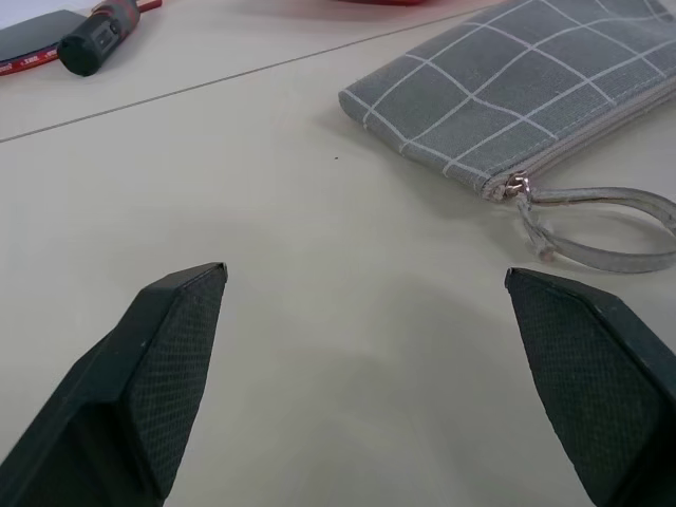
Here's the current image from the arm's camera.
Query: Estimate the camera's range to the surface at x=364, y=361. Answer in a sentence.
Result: Seen from the camera, the surface at x=364, y=361 lies at a depth of 123 millimeters.
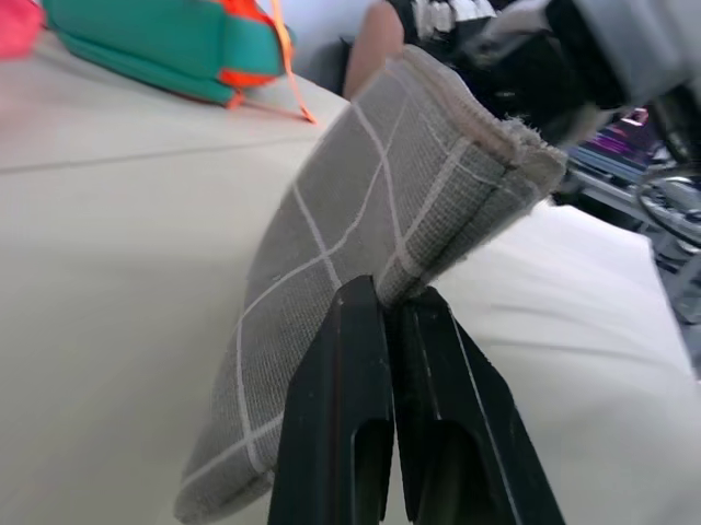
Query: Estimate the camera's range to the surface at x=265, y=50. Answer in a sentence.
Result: Seen from the camera, the surface at x=265, y=50 lies at a depth of 464 millimeters.
